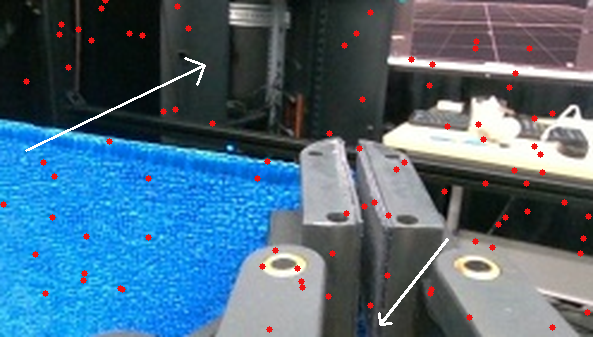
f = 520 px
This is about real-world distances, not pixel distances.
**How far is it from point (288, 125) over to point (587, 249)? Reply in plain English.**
It's about 1.2 metres.

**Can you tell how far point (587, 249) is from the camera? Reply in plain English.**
Point (587, 249) sits about 1.8 metres away.

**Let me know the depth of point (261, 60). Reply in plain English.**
Approximately 2.0 metres.

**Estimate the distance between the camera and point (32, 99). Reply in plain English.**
I'd say 1.4 metres.

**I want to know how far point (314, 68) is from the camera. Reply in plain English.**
Estimated at 2.0 metres.

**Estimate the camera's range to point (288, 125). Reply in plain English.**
Around 2.1 metres.

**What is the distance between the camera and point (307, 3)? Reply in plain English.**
Roughly 1.9 metres from the viewpoint.

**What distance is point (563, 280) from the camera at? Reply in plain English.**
Close to 1.5 metres.

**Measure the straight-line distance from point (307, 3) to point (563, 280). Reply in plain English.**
Looks like 1.3 metres.

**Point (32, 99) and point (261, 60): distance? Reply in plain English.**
About 0.9 metres.

